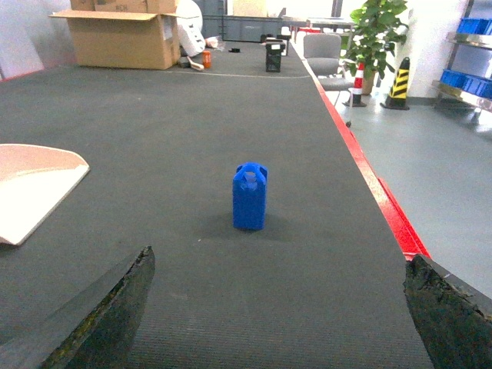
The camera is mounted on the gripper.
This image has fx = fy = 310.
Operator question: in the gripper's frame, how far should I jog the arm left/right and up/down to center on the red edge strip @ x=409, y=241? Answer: Right by 0.212 m, down by 0.215 m.
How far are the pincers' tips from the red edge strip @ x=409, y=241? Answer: Around 0.406 m.
